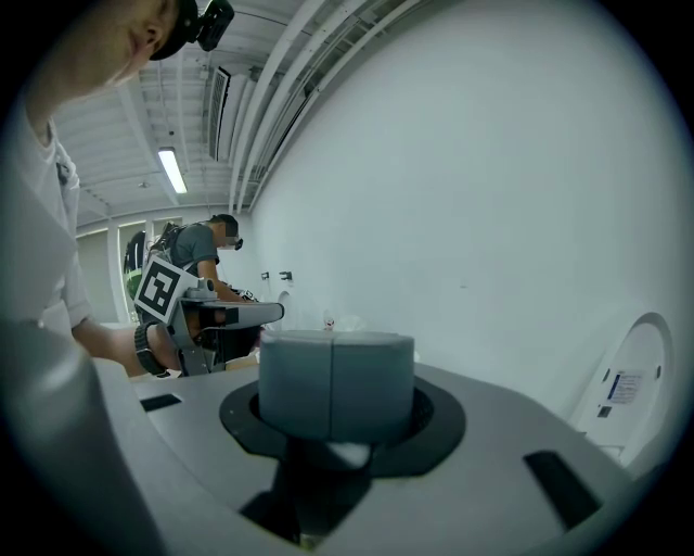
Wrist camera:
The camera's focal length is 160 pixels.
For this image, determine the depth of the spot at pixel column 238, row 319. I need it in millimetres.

164 mm.

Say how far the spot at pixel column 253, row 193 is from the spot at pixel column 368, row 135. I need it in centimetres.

268.4 cm.

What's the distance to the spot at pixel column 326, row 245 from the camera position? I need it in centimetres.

114.0 cm.

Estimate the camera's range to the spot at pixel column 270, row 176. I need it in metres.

1.927 m.

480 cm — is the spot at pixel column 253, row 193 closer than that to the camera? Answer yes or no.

Yes.

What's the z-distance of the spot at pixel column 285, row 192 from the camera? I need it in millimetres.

1572 mm.

